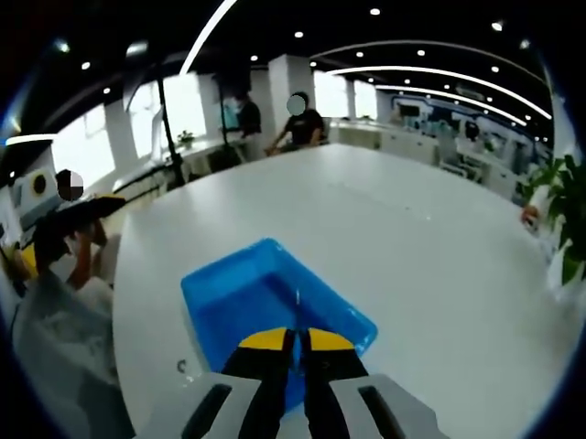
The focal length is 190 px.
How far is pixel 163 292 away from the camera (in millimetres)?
235

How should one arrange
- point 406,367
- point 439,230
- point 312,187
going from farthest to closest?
point 312,187, point 439,230, point 406,367

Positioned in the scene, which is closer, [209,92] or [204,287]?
[204,287]

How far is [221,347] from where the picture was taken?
6.67 inches

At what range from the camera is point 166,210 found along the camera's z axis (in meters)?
0.49

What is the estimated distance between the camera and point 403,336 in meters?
0.17

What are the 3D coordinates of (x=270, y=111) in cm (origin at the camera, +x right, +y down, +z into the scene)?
(-55.8, -276.4, 371.6)

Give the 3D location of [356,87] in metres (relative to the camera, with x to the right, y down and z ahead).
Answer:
(1.800, -4.310, 4.294)

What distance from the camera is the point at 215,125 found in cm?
334.2

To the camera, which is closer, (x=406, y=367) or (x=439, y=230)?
(x=406, y=367)

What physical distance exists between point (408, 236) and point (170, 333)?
0.40 m

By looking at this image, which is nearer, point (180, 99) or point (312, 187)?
point (312, 187)

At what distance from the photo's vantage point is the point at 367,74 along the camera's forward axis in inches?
149.56

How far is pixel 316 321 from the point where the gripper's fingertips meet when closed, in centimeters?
7.2

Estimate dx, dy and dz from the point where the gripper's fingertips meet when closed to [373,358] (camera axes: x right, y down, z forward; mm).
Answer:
(72, 62, 25)

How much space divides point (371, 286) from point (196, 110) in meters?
4.26

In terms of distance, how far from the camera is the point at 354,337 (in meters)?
0.15

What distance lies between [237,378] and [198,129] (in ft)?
13.97

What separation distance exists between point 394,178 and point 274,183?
382 mm

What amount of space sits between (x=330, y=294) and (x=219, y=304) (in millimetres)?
141

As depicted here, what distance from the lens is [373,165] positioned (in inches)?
26.96

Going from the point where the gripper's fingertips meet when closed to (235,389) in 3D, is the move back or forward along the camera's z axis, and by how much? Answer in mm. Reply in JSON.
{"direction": "back", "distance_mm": 80}

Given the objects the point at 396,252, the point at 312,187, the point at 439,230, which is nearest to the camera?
the point at 396,252

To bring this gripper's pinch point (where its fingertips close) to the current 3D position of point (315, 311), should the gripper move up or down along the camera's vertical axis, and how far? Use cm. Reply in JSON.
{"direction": "down", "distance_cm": 2.1}

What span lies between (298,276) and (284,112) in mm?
3862

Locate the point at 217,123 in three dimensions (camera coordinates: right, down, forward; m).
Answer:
(-1.626, -2.314, 3.338)

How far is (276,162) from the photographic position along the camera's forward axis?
2.584ft
